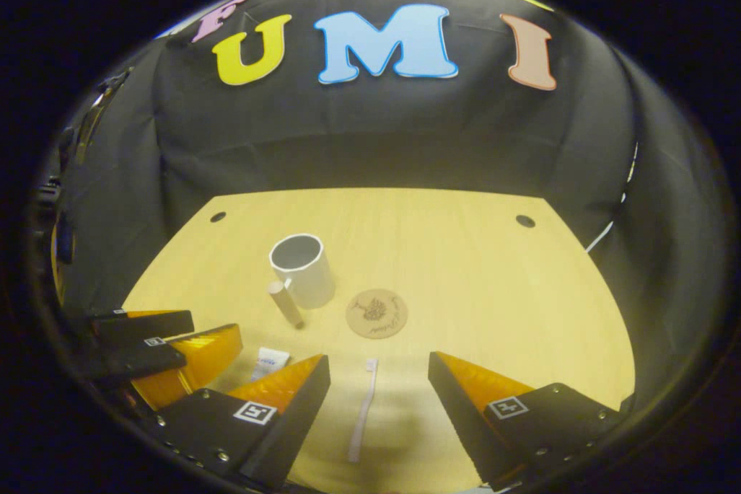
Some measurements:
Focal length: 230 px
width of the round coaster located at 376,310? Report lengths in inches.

3.3

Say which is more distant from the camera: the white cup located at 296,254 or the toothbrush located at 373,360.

white cup

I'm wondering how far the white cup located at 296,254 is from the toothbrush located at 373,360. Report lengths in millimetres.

194

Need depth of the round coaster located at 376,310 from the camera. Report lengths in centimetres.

30.4

